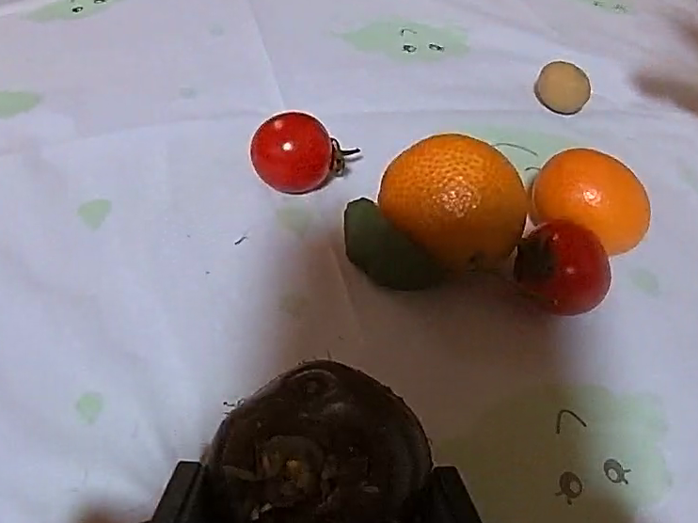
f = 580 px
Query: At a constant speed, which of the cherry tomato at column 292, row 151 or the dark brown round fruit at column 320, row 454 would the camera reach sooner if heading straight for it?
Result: the dark brown round fruit
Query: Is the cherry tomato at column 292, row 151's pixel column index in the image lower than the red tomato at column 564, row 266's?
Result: yes
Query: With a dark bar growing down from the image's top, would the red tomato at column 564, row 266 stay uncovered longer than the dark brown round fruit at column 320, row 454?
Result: no
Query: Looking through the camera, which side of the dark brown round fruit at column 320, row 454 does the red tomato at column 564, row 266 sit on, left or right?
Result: right
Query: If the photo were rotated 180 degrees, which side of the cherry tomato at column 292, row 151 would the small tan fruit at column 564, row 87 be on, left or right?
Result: left
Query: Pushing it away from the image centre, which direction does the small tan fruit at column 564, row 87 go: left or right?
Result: right
